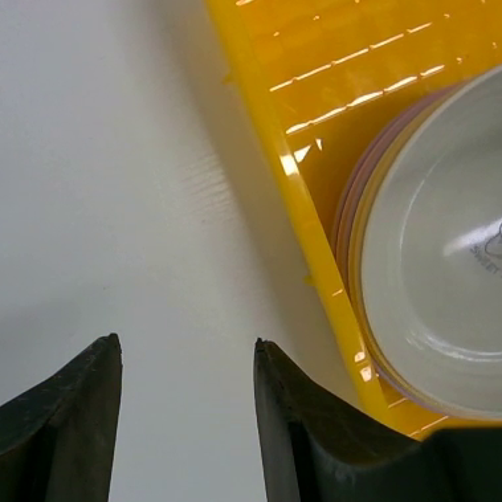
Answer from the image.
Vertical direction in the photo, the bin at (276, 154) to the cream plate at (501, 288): down.
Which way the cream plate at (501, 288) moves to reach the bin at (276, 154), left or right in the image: left.
